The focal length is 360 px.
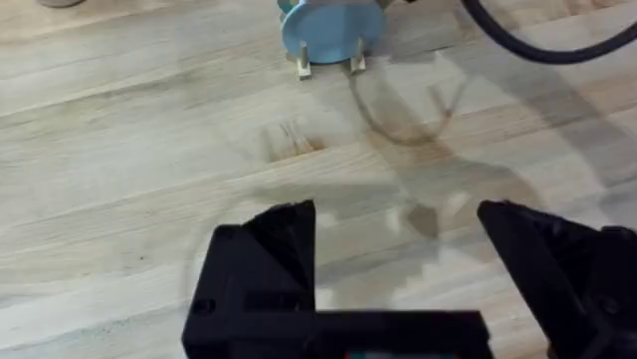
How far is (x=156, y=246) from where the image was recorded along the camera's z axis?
442 millimetres

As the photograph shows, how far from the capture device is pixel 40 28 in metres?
0.46

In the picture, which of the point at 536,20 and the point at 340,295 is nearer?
the point at 340,295

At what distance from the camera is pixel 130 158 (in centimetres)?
45.0

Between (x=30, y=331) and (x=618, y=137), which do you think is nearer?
(x=30, y=331)

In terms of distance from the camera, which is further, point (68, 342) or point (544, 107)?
point (544, 107)

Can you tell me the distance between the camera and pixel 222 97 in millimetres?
458

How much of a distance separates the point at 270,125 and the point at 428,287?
280mm

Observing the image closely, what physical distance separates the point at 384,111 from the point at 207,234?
0.27 metres

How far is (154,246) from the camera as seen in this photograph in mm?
442

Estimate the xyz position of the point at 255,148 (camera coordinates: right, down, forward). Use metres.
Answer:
(-0.076, -0.044, 0.454)

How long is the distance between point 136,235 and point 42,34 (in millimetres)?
284

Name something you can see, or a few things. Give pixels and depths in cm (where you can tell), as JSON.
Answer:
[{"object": "blue plate", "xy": [333, 23], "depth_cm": 38.1}, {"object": "rack", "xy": [330, 45], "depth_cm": 41.8}, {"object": "black cable", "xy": [555, 57]}]

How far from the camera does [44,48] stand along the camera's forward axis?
45.9 cm

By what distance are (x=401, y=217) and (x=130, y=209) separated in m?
0.33

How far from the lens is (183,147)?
45.2 centimetres

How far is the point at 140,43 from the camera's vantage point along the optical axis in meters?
0.46

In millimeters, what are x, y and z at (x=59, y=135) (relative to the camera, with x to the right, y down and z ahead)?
(-319, -60, 450)
